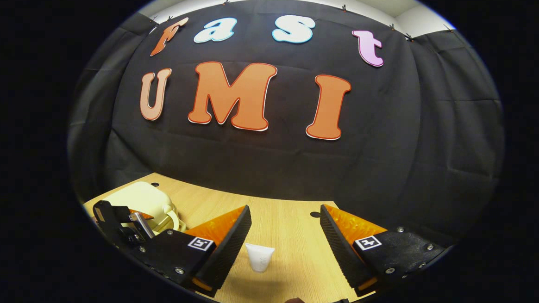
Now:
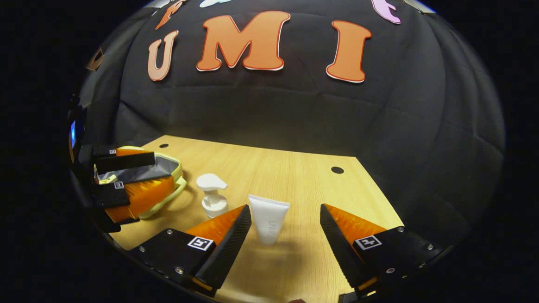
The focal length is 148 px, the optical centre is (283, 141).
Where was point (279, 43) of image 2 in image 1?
[265, 102]
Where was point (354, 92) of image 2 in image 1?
[331, 148]
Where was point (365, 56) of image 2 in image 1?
[342, 112]
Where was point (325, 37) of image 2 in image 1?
[308, 94]
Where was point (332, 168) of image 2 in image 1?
[311, 213]
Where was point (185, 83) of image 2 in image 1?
[176, 130]
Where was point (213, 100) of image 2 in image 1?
[203, 150]
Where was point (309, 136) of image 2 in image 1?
[289, 186]
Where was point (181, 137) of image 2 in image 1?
[170, 178]
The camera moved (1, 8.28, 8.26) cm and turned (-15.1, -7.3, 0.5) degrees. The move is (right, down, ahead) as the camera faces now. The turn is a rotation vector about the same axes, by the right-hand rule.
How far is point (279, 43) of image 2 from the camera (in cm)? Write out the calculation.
In image 1: (265, 102)
Lens distortion: too large to triangulate
Depth by eye ≈ 41.7 cm
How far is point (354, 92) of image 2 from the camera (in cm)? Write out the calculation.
In image 1: (331, 148)
Lens distortion: too large to triangulate
Depth by eye ≈ 49.0 cm
